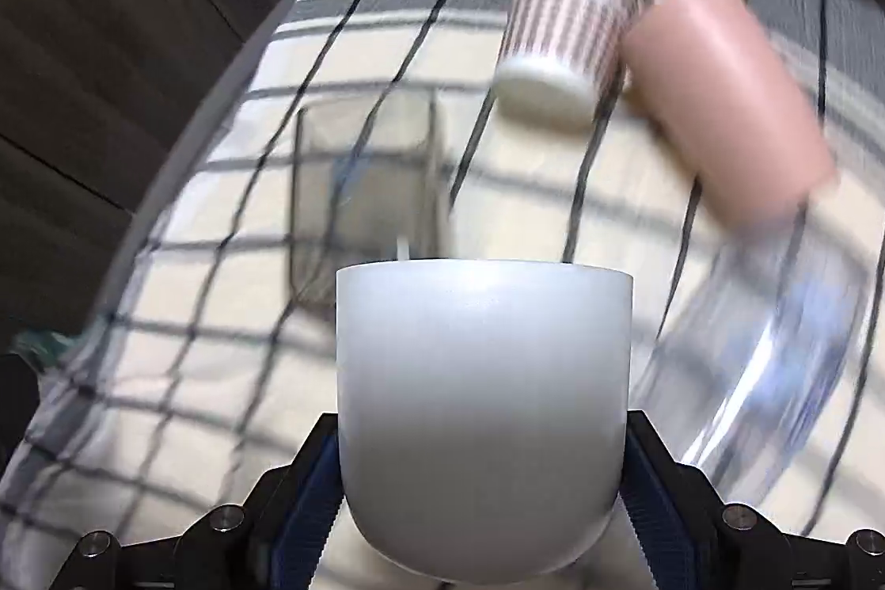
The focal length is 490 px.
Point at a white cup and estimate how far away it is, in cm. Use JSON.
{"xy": [480, 378], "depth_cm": 8.0}
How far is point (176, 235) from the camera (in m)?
0.255
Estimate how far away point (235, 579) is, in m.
0.060
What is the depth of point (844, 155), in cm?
21.5
